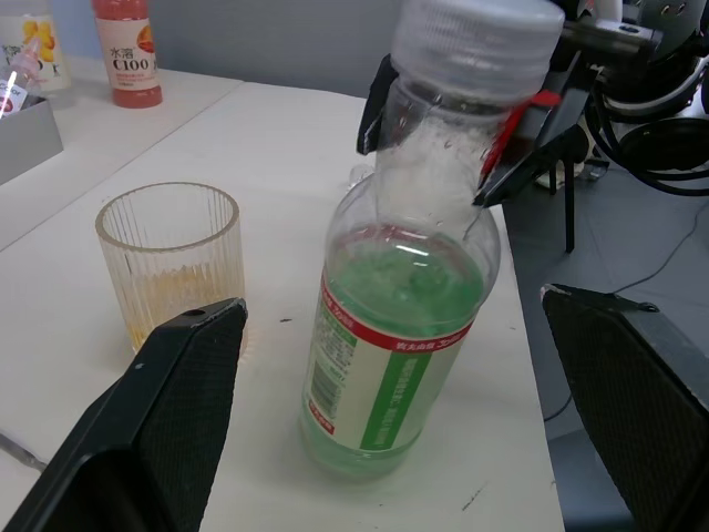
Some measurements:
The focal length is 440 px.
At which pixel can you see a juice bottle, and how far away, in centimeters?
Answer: x=393, y=345, 15.7 cm
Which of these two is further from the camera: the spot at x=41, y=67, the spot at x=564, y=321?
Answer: the spot at x=41, y=67
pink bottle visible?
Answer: yes
